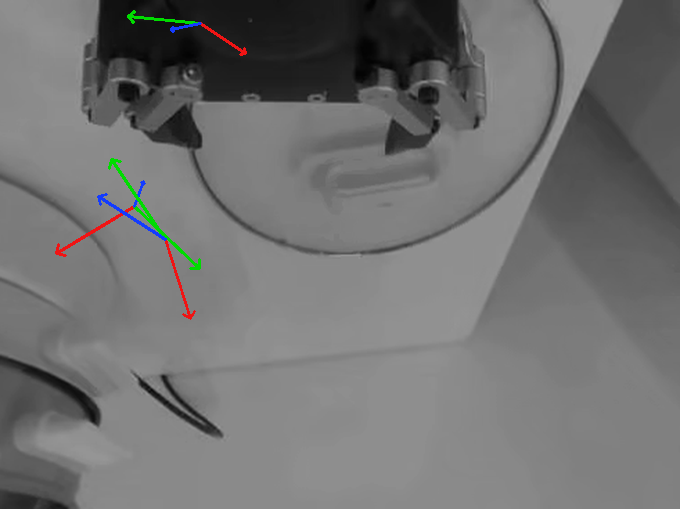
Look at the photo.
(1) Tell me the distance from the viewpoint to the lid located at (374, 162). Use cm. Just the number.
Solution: 33.6
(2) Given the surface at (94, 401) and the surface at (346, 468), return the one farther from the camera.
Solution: surface at (346, 468)
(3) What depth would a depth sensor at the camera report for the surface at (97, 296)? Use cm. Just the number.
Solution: 40.3
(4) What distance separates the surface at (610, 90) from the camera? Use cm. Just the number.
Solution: 73.4
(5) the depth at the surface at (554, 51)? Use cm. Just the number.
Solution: 31.3
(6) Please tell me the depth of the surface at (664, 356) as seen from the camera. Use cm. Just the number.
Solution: 63.1
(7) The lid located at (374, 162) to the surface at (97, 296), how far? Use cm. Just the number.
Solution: 27.6
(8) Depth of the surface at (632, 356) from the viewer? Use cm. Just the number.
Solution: 63.4
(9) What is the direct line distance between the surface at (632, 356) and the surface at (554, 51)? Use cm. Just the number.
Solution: 49.0
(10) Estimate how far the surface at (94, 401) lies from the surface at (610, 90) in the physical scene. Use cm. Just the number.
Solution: 82.1
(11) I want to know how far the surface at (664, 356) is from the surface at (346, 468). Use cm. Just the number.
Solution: 45.0
